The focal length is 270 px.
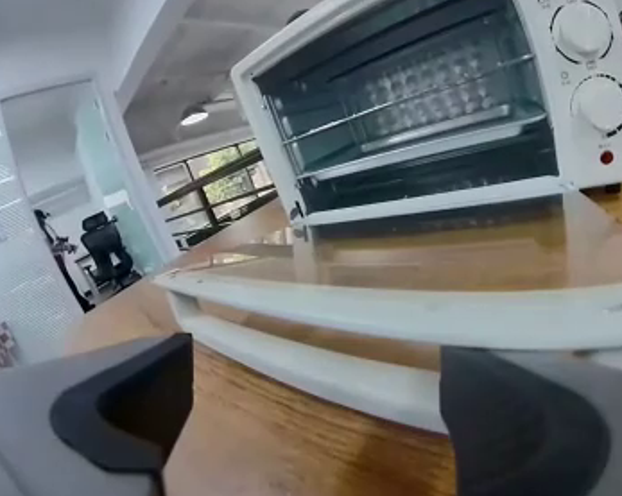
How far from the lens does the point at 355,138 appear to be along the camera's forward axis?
19.30 inches

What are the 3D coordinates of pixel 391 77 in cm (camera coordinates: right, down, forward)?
(14.6, -30.1, 41.5)

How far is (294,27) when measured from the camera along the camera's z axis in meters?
0.24

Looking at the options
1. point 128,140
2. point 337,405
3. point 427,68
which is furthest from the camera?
point 128,140

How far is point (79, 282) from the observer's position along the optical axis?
362.3cm

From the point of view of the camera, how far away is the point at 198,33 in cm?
330.4

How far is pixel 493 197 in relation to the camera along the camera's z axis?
0.23 meters

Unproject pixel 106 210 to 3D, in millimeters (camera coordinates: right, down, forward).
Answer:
(-2637, -410, 3004)

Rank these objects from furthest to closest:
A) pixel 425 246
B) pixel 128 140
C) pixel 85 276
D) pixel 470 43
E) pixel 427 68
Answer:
pixel 85 276
pixel 128 140
pixel 427 68
pixel 470 43
pixel 425 246

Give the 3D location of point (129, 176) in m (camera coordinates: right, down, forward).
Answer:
(-1.709, -0.628, 2.216)

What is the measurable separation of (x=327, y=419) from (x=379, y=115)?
19.57 inches

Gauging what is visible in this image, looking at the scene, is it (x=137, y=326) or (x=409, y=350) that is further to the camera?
(x=137, y=326)

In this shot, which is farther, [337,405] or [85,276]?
[85,276]

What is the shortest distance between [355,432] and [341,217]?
260 millimetres

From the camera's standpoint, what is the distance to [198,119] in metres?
4.41

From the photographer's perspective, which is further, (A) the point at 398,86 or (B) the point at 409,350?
(A) the point at 398,86

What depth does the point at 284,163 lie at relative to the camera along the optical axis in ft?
1.19

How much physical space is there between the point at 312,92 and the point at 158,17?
74.04 inches

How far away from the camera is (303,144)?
1.257 ft

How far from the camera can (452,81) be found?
36.6 centimetres

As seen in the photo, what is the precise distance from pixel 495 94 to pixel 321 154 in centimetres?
30.4

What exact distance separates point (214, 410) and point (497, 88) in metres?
0.53

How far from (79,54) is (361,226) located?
3186 mm
